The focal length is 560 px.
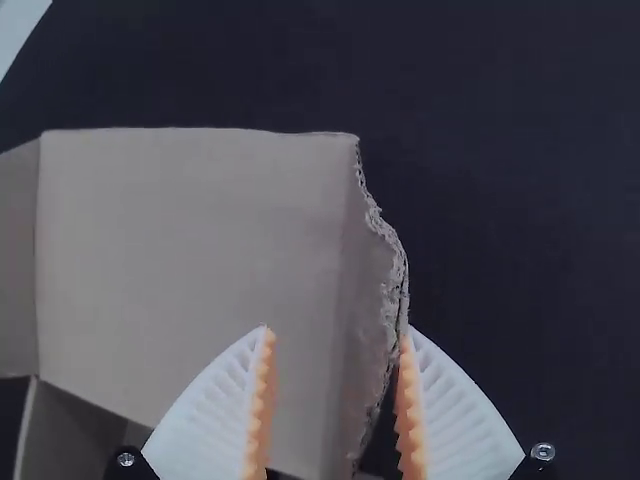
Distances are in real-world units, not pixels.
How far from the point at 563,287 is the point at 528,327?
3.1 centimetres

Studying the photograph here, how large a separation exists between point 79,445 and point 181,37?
1.202 feet

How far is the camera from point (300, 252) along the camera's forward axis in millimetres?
196

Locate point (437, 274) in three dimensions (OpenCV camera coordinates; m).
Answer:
(0.062, 0.013, 0.305)

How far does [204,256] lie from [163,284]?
0.077 feet

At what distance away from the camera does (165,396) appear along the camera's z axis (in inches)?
8.45

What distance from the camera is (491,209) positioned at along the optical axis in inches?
12.22

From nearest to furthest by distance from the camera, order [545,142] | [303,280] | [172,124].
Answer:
1. [303,280]
2. [545,142]
3. [172,124]

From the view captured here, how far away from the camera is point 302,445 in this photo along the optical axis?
0.195 metres

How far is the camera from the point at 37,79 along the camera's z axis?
1.745 ft

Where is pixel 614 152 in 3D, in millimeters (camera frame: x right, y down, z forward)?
(181, -63, 299)

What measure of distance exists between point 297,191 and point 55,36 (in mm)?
557

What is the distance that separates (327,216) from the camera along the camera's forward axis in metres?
0.191

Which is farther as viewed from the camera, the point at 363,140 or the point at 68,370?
the point at 363,140

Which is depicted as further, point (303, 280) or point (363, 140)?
point (363, 140)

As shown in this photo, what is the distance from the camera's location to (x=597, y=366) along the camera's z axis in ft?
0.842

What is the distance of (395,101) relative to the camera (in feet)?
1.186

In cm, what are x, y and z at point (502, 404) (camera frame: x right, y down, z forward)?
(9.1, 8.0, 26.6)

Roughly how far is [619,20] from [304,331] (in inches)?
13.69

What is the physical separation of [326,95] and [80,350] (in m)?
0.245

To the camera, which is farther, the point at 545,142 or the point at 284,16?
the point at 284,16

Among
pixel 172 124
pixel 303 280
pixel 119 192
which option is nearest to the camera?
pixel 303 280

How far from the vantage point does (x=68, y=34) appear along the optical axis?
551 mm
